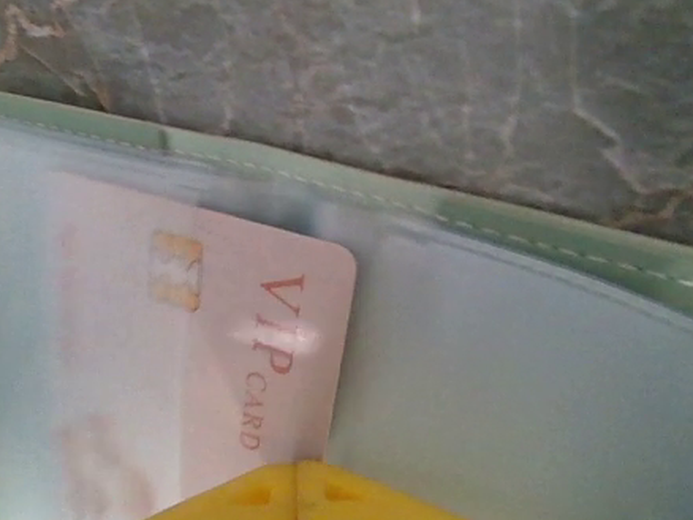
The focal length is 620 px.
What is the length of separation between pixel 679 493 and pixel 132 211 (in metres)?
0.08

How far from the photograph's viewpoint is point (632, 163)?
2.82 inches

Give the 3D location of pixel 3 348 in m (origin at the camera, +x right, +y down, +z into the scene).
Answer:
(-0.070, 0.018, 0.121)

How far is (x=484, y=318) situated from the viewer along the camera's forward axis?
7.9 centimetres

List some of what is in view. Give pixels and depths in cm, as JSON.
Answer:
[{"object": "pink card", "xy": [234, 343], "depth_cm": 9.4}, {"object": "card holder", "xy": [543, 250], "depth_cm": 7.6}]

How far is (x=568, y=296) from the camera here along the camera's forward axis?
7.4 cm

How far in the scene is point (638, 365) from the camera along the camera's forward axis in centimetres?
7.3

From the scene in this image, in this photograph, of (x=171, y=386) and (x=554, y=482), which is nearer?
(x=554, y=482)

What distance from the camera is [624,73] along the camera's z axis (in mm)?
70

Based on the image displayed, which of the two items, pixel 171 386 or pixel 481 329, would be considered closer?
pixel 481 329

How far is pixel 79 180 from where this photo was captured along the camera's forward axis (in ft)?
0.33

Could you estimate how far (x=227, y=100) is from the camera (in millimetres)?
92

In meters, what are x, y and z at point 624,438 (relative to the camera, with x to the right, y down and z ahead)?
(0.033, 0.021, 0.076)

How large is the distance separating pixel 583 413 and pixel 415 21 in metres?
0.05

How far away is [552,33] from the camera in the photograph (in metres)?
0.07

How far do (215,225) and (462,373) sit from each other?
1.61 inches

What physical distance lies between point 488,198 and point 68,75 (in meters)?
0.07
